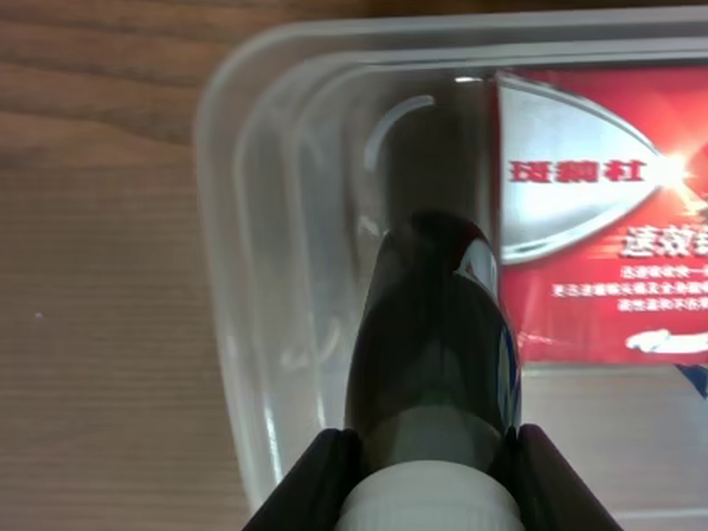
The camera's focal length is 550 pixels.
Operator: depth check: pixel (216, 239) vs pixel (142, 499), which is farther
Robot: pixel (142, 499)
Operator: Measure how far pixel (142, 499) and pixel (621, 331) are from each other. Give it in centimetres. Roughly is fine. Digits only.
Robot: 21
Operator: depth of pixel (612, 429)
Give it in centimetres. Roughly is fine. Digits only.
Robot: 21
Operator: For this photo, is pixel (214, 367) or pixel (41, 71) closer to the camera?
Robot: pixel (41, 71)
Operator: From where the camera sits, does pixel (621, 331) lie nearer than pixel (52, 167)? (Y/N)
Robot: Y
Operator: How far from pixel (216, 239) is pixel (41, 71) (centimetres)? Roughly is fine. Digits only.
Robot: 8
